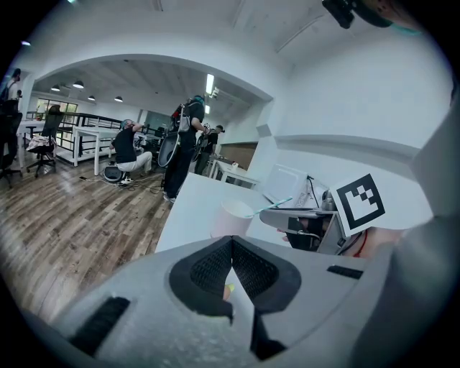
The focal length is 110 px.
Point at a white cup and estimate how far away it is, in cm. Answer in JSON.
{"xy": [231, 221], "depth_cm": 21.1}
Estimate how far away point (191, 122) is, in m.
1.25
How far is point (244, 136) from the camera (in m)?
3.02
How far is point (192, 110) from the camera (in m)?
1.23
